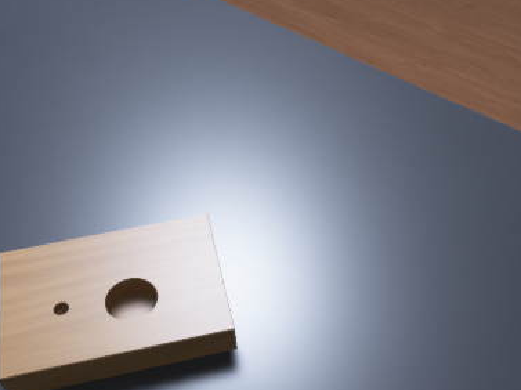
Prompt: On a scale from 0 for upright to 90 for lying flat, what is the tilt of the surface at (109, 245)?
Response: 90 degrees

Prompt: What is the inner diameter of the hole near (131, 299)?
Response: 0.03 metres

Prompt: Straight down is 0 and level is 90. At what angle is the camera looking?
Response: 44 degrees

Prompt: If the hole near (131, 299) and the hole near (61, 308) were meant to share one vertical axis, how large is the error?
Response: 0.04 metres

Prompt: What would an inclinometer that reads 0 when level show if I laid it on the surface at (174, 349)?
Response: 89 degrees

